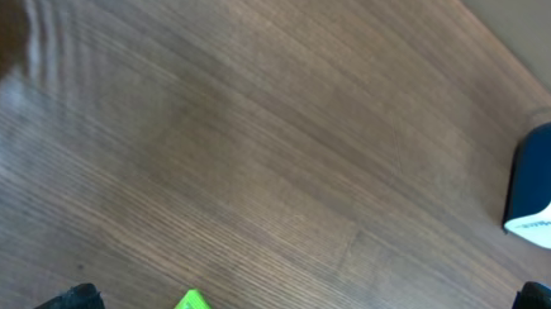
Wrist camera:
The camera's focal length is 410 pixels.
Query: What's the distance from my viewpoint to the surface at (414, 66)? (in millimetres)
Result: 386mm.
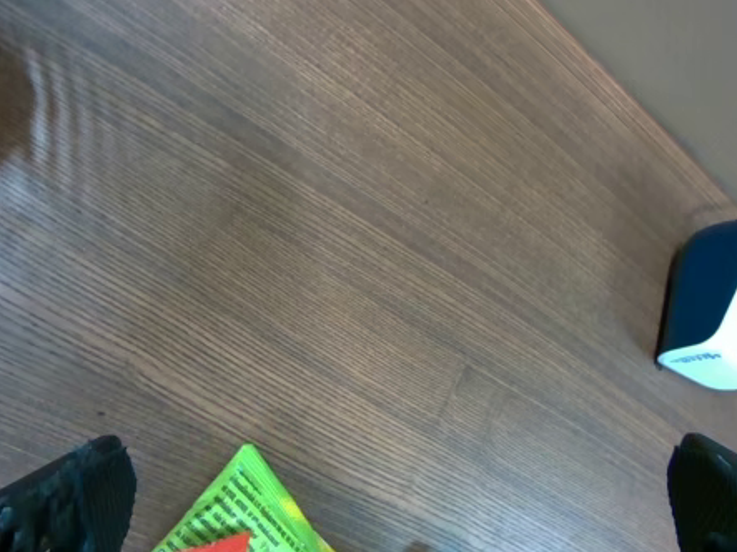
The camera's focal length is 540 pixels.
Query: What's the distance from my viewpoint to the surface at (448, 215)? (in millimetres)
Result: 346mm.
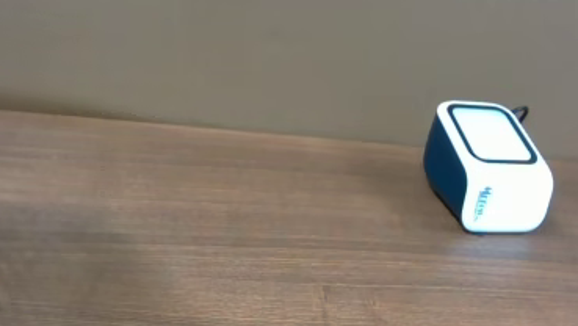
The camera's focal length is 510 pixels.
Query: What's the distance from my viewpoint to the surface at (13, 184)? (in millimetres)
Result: 452mm.
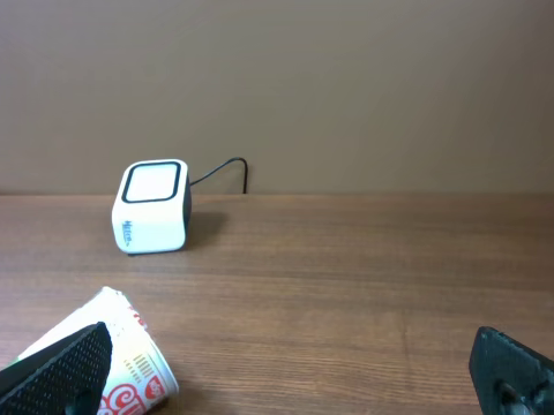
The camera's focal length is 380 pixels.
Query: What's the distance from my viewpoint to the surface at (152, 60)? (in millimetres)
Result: 577mm.
